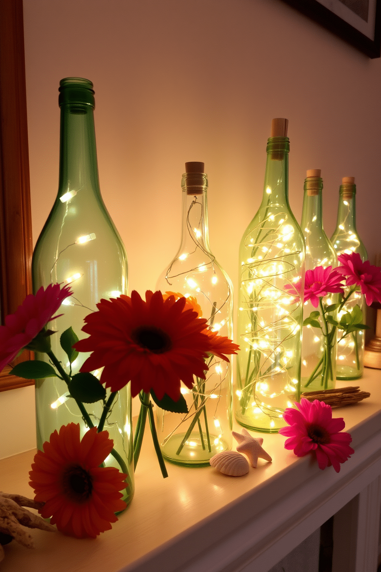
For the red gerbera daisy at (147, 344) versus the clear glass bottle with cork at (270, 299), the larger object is the clear glass bottle with cork.
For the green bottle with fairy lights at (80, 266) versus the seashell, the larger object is the green bottle with fairy lights.
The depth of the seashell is 467mm.
